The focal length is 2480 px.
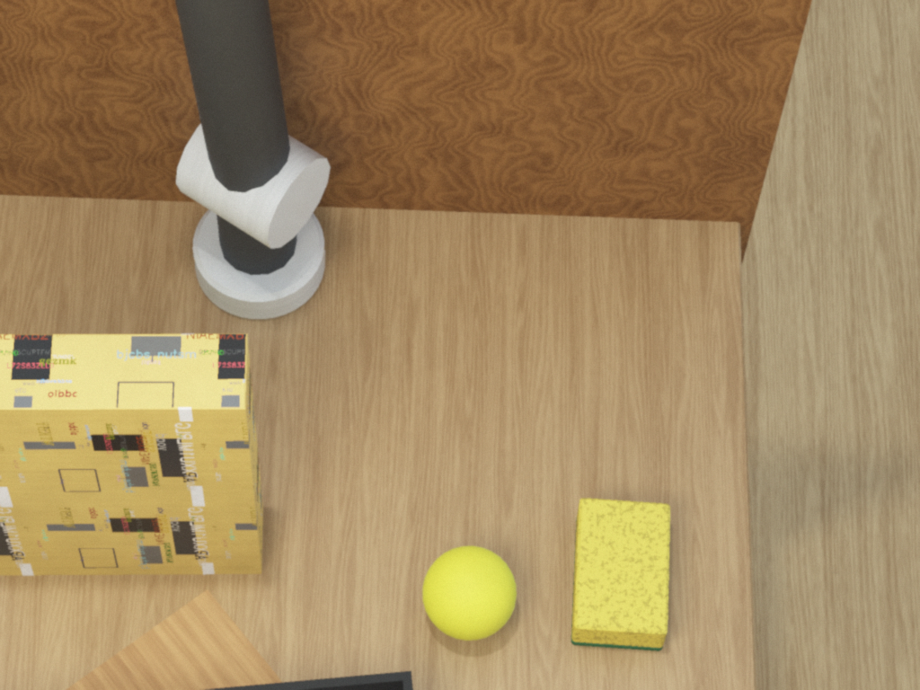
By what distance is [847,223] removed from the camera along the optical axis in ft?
9.39

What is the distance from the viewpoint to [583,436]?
1855 mm

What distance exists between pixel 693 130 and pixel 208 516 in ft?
1.52

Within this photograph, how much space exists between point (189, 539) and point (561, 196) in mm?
412

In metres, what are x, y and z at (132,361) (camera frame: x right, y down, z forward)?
(-0.208, 0.011, 1.572)

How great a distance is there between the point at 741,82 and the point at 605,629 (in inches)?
15.87

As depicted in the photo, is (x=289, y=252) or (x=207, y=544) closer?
(x=207, y=544)

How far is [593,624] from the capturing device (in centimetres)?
174.6

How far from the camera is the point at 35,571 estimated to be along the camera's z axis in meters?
1.78

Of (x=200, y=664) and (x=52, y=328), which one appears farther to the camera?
(x=52, y=328)

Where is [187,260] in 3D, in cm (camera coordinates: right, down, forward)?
(-21.1, -6.6, 191.6)

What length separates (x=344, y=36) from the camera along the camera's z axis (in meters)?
1.74

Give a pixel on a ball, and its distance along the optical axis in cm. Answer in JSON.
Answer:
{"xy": [469, 593], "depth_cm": 172.3}

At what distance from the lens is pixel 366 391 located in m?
1.87

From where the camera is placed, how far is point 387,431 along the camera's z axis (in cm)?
185.2

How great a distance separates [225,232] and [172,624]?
0.29 metres

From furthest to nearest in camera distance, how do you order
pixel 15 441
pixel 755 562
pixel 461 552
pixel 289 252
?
1. pixel 755 562
2. pixel 289 252
3. pixel 461 552
4. pixel 15 441

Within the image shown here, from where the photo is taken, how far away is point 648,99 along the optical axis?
5.905 feet
